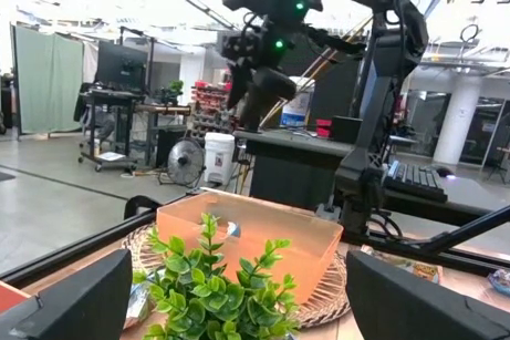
Operator: What about the plant @ <227, 327>, within 7 inches of the jaw tips?
Robot: Yep.
